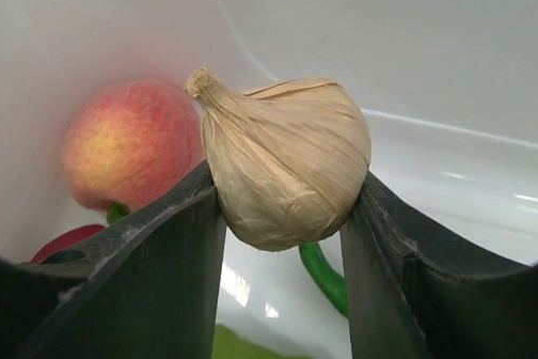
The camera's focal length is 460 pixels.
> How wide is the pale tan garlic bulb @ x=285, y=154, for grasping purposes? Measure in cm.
Roughly 4.1 centimeters.
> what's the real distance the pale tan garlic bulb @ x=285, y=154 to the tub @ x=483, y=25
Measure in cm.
Roughly 11.0 centimeters.
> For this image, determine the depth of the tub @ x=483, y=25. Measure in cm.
Roughly 17.5 centimeters.
